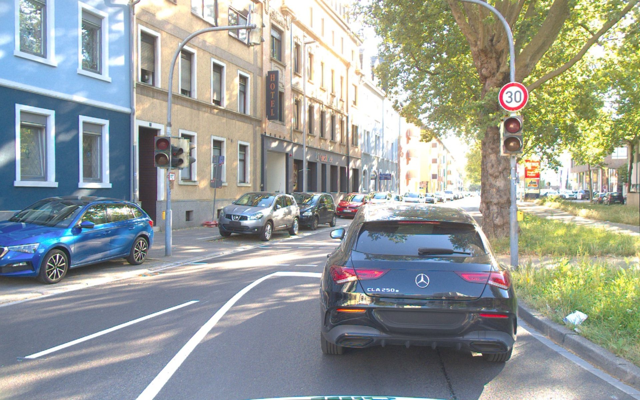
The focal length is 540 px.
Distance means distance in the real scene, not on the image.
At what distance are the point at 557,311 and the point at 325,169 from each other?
32814 millimetres

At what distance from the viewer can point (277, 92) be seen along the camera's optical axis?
29.0 meters

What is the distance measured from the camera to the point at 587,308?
6383 millimetres

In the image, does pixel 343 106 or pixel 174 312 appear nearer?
pixel 174 312

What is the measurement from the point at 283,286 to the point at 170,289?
2.03 metres

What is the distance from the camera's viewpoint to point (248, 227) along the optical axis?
18.2 meters

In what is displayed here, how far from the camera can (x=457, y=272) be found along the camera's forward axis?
436 cm

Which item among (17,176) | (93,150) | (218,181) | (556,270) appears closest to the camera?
(556,270)

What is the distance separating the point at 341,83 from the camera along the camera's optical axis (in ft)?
144

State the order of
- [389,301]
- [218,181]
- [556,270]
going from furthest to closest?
[218,181] → [556,270] → [389,301]

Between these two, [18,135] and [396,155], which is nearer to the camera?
[18,135]

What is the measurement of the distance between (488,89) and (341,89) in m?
28.8

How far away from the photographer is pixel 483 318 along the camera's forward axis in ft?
14.1

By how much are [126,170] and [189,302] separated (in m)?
11.9

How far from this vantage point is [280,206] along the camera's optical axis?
19365 mm

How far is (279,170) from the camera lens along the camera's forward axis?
1268 inches

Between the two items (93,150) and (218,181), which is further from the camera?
(218,181)

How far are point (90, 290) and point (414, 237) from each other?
7181mm

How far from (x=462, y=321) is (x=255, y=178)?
24.4 meters

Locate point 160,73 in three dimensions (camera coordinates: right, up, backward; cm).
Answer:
(-622, 446, -2035)

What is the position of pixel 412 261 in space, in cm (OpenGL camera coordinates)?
(71, -51, -439)

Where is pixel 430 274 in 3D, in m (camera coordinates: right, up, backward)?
(0.84, -0.59, -4.31)

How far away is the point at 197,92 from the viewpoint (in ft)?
74.9
